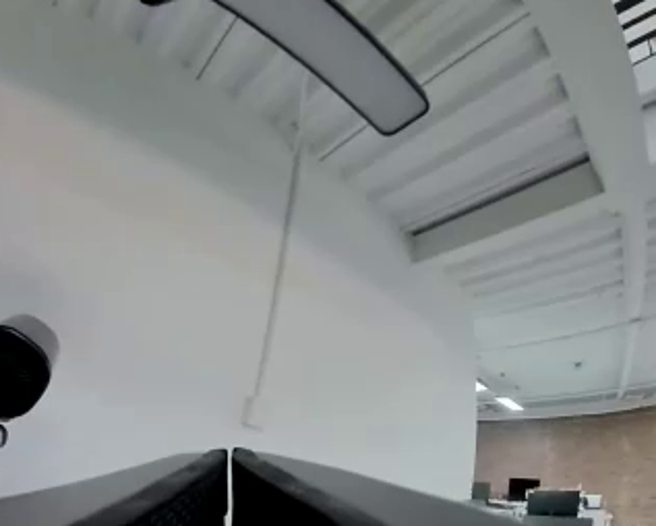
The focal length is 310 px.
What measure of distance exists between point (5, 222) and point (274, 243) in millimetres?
823

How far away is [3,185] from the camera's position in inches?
18.93

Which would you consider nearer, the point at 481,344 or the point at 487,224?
the point at 487,224

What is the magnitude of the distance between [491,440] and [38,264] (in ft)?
20.773

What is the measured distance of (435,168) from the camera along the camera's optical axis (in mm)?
1498

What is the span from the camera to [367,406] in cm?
122.4

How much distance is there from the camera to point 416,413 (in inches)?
58.56

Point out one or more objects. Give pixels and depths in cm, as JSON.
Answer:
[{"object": "plain white wall", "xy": [90, 237], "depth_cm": 62.7}]

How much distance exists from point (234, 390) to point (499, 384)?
4317mm

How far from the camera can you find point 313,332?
111.1 cm

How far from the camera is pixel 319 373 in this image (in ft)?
3.539

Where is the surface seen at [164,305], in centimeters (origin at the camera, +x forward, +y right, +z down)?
(73.2, -42.3, 10.9)

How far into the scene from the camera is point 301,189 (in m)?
1.293

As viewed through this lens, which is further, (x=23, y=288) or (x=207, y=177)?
(x=207, y=177)

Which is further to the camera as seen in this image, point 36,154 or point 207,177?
point 207,177

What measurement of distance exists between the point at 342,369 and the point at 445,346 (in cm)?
99.0

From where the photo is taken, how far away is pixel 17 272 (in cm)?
47.1

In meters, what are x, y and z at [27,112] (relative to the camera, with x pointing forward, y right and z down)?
(0.562, -0.781, -0.452)
